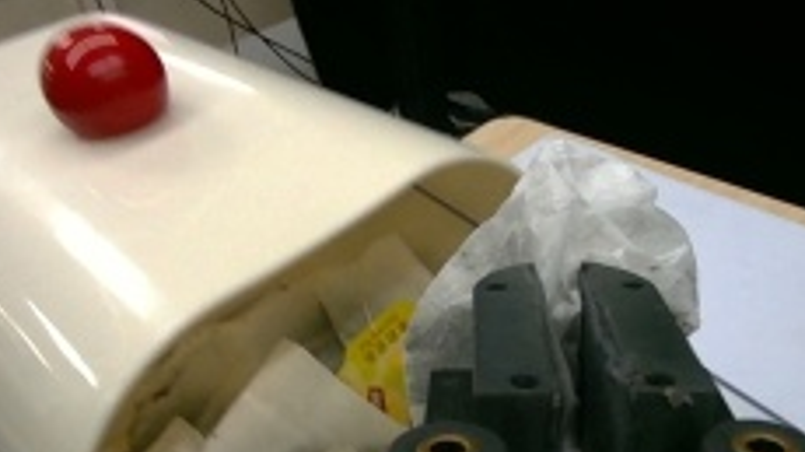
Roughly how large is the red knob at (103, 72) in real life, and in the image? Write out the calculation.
True size ≈ 2.5 cm
Edges: (103, 22), (103, 138)
Apparent size = 138 - 22 = 116 px
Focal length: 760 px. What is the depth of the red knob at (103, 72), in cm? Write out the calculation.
Distance = focal length · true size / apparent size = 760 · 2.5 / 116 = 16.4 cm
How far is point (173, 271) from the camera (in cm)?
13.1
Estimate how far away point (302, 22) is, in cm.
149.0
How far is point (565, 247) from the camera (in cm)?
12.8
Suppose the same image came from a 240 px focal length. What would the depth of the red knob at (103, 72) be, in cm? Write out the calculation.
Distance = focal length · true size / apparent size = 240 · 2.5 / 116 = 5.2 cm
